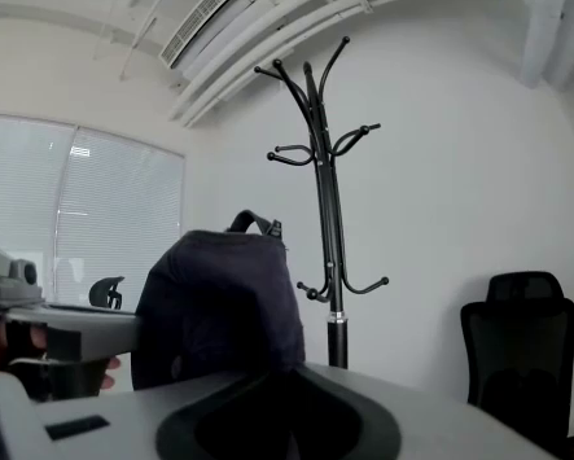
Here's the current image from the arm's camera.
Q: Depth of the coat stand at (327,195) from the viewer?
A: 46cm.
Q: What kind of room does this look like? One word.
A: Office
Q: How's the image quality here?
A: Bright enough, slightly soft, wide-angle distortion
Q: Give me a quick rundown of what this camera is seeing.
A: A dark navy fabric item with a strap sits on a pale surface in front of the camera, with grey equipment and someone's fingertips at the left edge. Behind it are a black coat stand with curved hooks, a black mesh-back chair on the right, and a window or glass panel with blinds on the left. White pipes and a vent run along the ceiling.
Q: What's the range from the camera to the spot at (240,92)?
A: 202cm.
